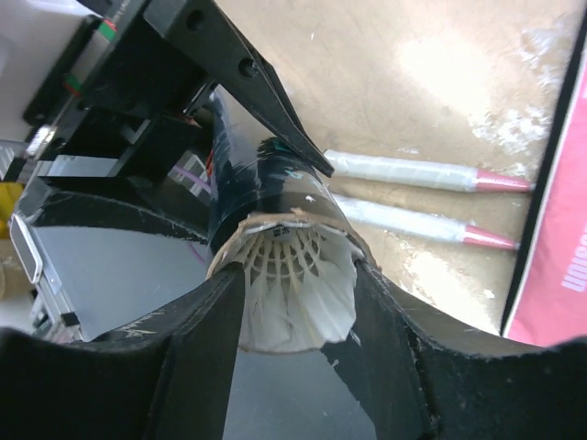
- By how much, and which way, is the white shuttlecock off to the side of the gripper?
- Right: 0.1cm
